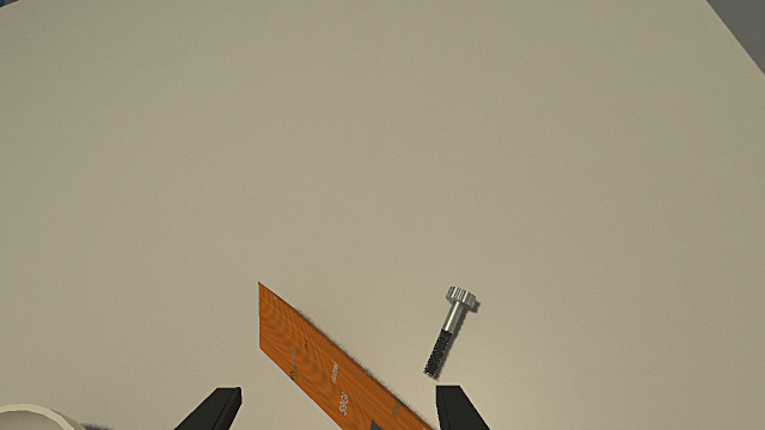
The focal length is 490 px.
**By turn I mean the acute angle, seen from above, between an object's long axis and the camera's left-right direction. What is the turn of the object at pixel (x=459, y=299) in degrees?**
63

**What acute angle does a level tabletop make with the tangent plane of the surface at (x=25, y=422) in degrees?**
71

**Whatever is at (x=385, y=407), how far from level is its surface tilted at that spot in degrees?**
56

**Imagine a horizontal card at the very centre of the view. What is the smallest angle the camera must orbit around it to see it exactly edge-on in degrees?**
57

